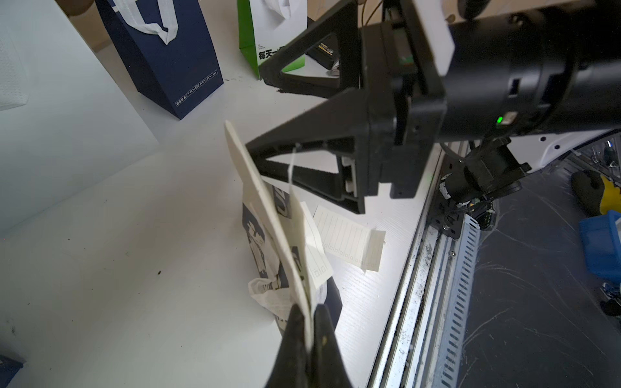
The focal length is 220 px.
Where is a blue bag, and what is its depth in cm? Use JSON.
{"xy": [169, 58], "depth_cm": 32.9}
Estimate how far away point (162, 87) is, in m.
0.340
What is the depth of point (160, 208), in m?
0.338
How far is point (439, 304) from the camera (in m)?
0.378
